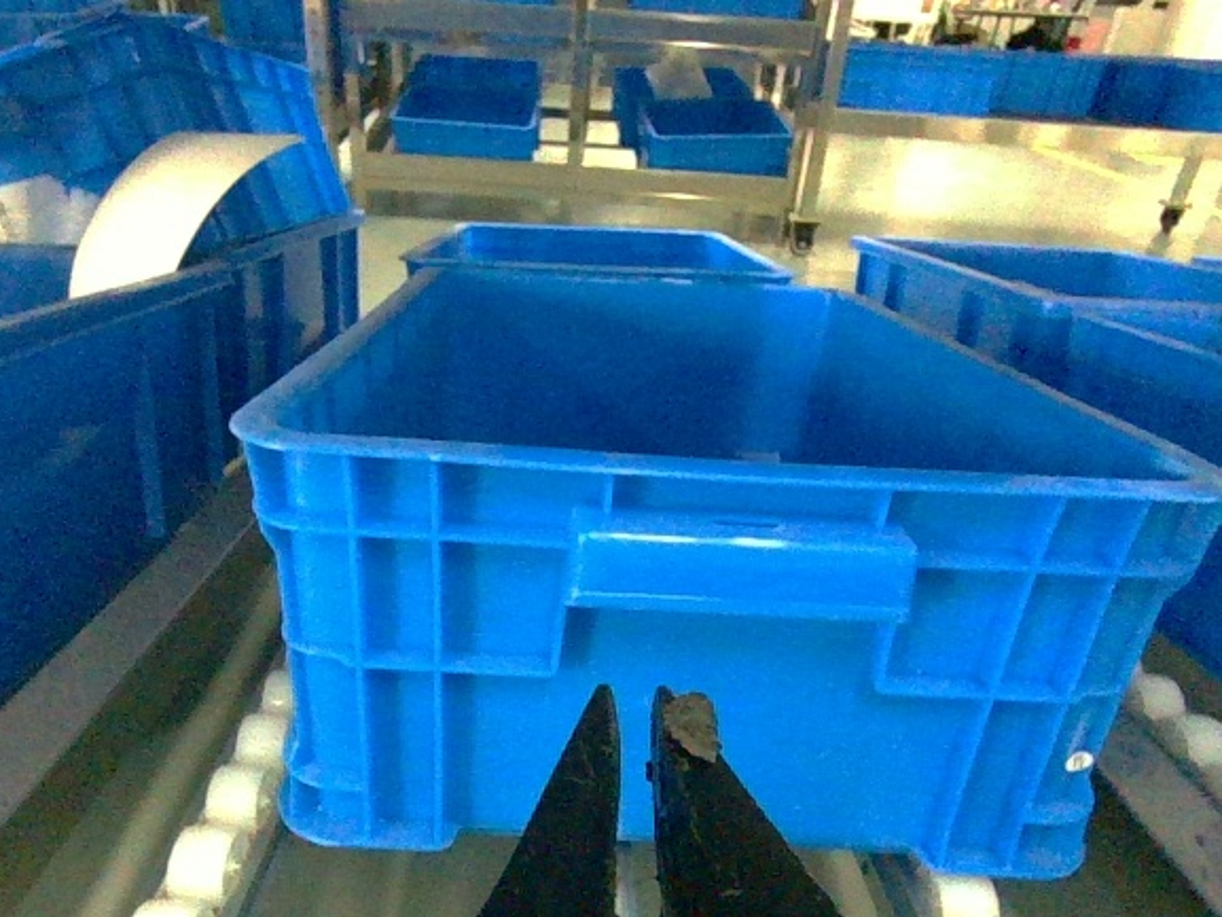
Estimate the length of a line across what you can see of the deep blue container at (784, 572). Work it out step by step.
Real size ≈ 28.9 cm
Opposite edges: (276, 550), (1169, 590)
Size in the image = √((1169 - 276)² + (590 - 550)²) = 894 px
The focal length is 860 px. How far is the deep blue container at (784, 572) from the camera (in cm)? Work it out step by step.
Depth = focal length × real size / size in the image = 860 × 28.9 / 894 = 27.8 cm
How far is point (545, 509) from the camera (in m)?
0.260
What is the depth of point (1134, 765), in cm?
35.9
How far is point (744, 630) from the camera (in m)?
0.280
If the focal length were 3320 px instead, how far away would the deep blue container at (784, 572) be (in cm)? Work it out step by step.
Depth = focal length × real size / size in the image = 3320 × 28.9 / 894 = 107.3 cm
